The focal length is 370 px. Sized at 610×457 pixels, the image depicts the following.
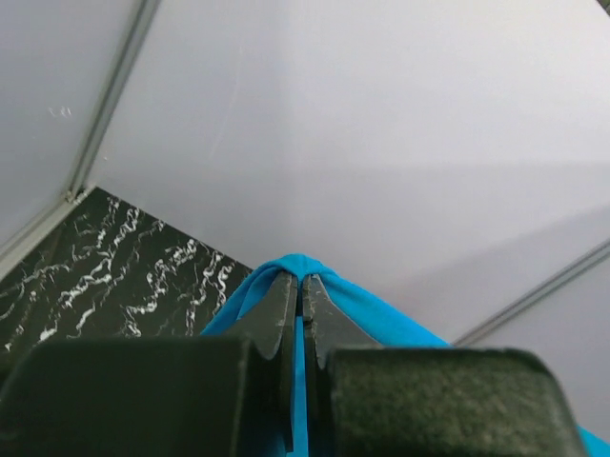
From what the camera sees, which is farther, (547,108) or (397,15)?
(547,108)

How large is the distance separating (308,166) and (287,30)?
0.286 meters

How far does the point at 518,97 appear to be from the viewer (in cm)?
76.2

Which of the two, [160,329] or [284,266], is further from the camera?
[160,329]

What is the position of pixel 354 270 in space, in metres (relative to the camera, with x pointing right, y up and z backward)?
(0.135, -0.110, -1.055)

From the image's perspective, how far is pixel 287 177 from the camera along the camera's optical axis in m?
0.886

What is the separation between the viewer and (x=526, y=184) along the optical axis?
2.884 feet

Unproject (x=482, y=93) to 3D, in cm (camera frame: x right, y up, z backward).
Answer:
(36.4, 28.6, -76.0)

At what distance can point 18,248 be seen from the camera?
2.272 ft

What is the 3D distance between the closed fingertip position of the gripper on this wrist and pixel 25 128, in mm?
600

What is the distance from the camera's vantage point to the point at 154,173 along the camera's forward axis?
2.927ft

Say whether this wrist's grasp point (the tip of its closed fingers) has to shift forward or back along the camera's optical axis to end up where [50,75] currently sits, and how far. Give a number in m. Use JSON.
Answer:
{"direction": "forward", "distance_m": 0.382}

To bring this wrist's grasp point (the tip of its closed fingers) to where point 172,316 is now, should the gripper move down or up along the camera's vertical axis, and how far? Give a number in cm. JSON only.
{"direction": "down", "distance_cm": 16.2}

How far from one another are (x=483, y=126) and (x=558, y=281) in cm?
54.0

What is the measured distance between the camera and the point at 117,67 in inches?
28.61

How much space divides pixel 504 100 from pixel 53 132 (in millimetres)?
869

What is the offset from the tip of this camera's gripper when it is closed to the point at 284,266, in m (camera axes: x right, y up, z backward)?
(-0.007, 0.006, 0.003)

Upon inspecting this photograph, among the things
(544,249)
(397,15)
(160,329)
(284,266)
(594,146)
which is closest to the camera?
(284,266)

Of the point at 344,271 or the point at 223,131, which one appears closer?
the point at 223,131

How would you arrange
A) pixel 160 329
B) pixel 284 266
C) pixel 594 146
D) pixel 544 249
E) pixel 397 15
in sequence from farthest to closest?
pixel 544 249 → pixel 594 146 → pixel 160 329 → pixel 397 15 → pixel 284 266

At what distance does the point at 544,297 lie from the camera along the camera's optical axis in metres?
1.053

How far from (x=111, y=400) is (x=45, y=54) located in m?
0.624

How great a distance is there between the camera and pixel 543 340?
992mm

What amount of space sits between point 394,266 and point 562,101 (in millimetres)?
542

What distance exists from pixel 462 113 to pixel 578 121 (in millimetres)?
250

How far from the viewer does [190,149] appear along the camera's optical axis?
852 millimetres

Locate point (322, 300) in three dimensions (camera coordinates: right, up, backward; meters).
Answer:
(0.005, -0.019, -0.106)
